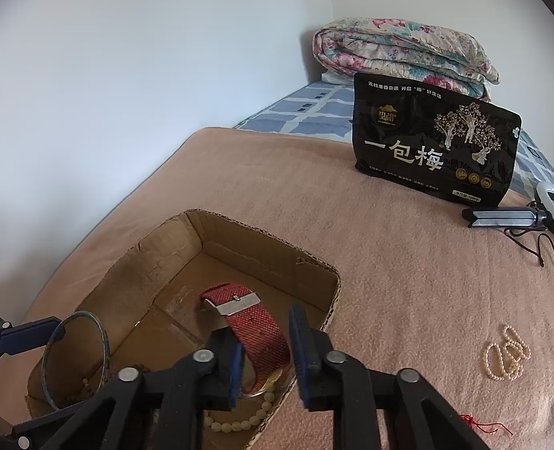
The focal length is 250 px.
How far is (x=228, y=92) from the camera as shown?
56.1 centimetres

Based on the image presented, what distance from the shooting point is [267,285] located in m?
0.225

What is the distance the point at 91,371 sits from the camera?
159mm

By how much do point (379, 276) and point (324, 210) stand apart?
110 millimetres

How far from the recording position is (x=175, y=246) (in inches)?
9.26

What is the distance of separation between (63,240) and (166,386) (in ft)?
1.311

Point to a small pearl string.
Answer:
(506, 353)

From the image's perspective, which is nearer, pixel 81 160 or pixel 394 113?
pixel 394 113

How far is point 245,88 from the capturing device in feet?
2.015

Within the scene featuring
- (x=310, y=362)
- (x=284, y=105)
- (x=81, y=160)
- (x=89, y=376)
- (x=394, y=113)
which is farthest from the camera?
(x=284, y=105)

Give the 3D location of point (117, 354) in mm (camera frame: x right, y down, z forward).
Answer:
(-157, 125, 181)

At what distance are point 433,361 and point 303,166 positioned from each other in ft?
1.040

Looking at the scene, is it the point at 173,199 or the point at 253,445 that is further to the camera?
the point at 173,199

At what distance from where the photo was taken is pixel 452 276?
20.9 cm

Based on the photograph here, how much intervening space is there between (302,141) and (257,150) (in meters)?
0.084

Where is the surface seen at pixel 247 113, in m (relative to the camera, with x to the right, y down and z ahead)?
(-0.080, -0.321, 0.650)

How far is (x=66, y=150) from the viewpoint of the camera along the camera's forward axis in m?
0.272

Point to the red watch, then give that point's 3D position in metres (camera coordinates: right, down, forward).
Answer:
[258, 326], at (-0.007, 0.041, 0.094)

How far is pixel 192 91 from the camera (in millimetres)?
466
